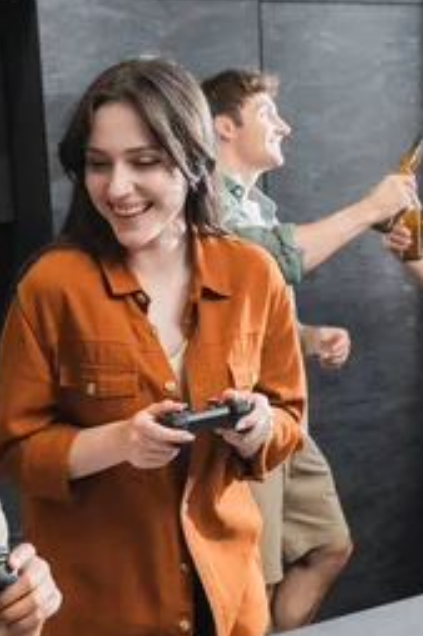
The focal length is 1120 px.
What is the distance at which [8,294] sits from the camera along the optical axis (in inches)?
134

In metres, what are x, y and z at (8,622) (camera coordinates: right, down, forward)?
(-0.22, 0.34, 1.22)

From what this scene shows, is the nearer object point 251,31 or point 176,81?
point 176,81

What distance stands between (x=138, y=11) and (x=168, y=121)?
1.38 metres

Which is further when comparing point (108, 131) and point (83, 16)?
point (83, 16)

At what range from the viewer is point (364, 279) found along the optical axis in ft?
11.2

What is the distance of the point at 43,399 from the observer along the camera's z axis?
1727 mm

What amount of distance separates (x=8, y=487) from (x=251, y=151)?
1.07 metres

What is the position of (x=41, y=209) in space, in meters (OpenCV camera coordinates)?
(-0.46, -0.29, 3.01)

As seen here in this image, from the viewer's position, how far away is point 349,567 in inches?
140

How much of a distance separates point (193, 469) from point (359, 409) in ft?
5.96

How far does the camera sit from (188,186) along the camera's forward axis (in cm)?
176

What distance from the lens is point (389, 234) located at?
299cm

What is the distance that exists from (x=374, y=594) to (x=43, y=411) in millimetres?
2194

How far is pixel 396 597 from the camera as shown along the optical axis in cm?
365

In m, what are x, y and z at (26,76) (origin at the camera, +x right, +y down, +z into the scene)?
(-0.49, -0.64, 2.99)

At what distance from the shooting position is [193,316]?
70.2 inches

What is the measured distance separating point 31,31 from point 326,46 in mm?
862

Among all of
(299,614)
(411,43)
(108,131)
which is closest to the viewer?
(108,131)

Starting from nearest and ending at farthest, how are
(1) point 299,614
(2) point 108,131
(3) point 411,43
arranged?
(2) point 108,131, (1) point 299,614, (3) point 411,43

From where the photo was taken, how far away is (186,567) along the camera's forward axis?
1708 millimetres

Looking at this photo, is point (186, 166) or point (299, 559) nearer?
point (186, 166)

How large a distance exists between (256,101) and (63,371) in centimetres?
112
